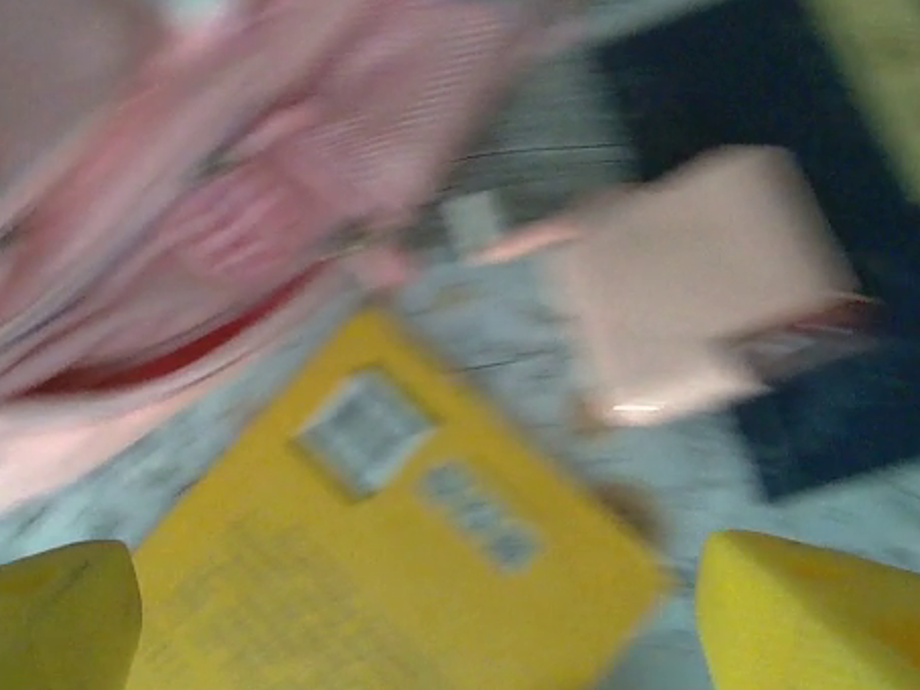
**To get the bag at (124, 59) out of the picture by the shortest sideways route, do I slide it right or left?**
Left

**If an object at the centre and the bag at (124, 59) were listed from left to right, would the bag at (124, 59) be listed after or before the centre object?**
Before

